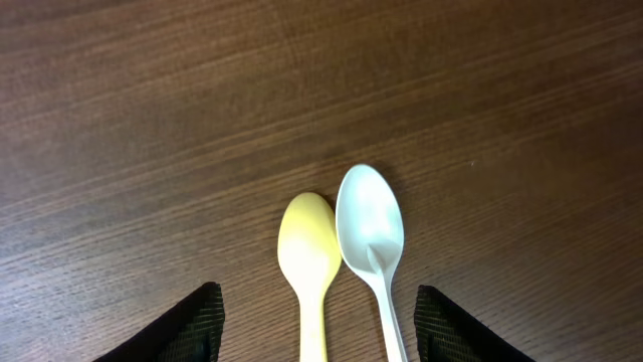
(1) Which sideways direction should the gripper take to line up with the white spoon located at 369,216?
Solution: right
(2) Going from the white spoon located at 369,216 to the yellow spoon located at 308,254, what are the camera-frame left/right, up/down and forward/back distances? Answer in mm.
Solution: 32 to the left, 19 down and 7 back
